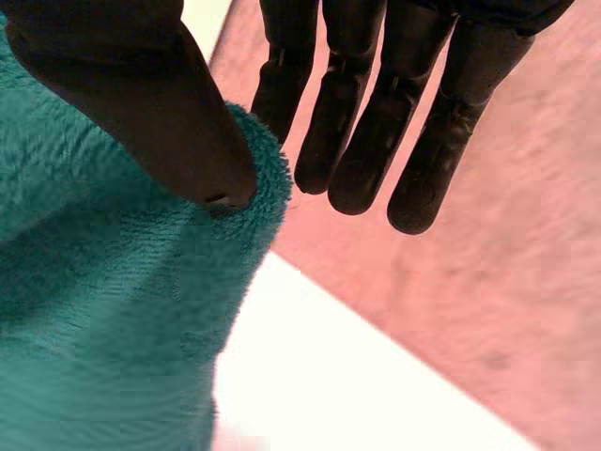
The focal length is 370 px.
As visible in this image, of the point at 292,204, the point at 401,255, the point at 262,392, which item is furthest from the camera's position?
the point at 292,204

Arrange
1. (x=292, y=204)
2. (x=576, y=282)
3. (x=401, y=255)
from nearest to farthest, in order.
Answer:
(x=576, y=282), (x=401, y=255), (x=292, y=204)

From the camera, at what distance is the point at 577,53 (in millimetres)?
485

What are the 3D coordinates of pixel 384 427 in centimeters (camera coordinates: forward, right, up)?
(39.0, 9.3, -21.8)

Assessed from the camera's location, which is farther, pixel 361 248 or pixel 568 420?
pixel 361 248

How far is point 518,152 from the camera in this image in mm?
519

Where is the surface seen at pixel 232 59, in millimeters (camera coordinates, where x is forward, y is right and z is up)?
(819, -144, 361)

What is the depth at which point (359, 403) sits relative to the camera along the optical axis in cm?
40.9

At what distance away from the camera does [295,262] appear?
28.32 inches

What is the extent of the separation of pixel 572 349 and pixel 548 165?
0.804 ft

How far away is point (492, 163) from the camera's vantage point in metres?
0.54

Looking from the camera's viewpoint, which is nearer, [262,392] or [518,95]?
[262,392]

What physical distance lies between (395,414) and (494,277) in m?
0.25

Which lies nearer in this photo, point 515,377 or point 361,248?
point 515,377

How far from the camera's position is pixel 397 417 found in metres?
0.42

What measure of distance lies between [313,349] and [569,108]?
465mm

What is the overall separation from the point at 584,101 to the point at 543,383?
38.1cm

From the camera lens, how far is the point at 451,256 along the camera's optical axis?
0.57 meters

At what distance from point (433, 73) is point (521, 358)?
44.3 cm

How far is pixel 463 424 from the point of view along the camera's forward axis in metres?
0.47

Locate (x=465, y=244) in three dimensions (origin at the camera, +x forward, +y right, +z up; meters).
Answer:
(0.556, 0.253, -0.034)

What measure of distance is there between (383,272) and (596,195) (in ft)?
1.01

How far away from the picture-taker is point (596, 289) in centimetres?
46.9
